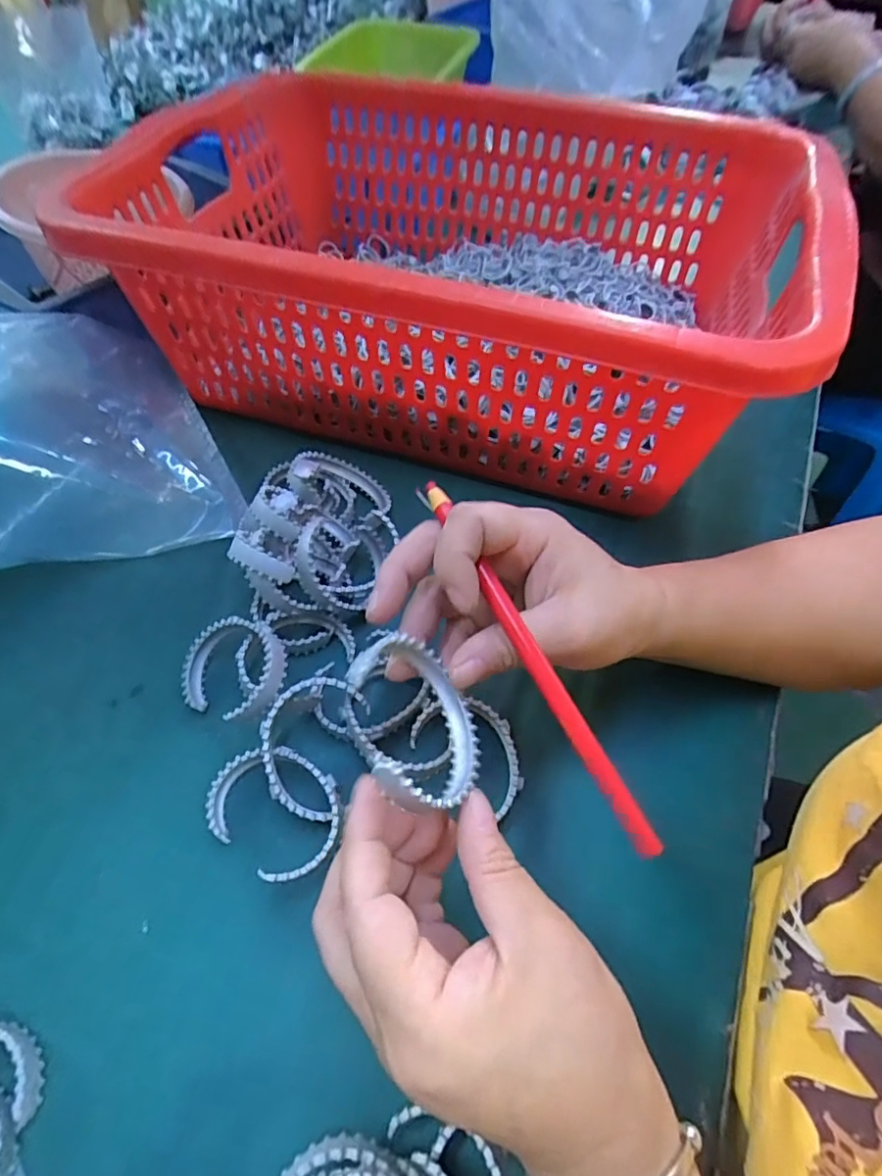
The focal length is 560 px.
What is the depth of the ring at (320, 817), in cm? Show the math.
Edges: (204, 809), (342, 809)
Real span parallel to the image plane ≈ 6.6 cm
Apparent span = 342 - 204 = 138 px
Depth = focal length * real span / apparent span = 560 * 6.6 / 138 = 26.8 cm
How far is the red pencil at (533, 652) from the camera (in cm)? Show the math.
Edges: (426, 485), (656, 857)
Real span parallel to the image plane ≈ 17.8 cm
Apparent span = sqrt((656 - 426)^2 + (857 - 485)^2) = 437 px
Depth = focal length * real span / apparent span = 560 * 17.8 / 437 = 22.8 cm
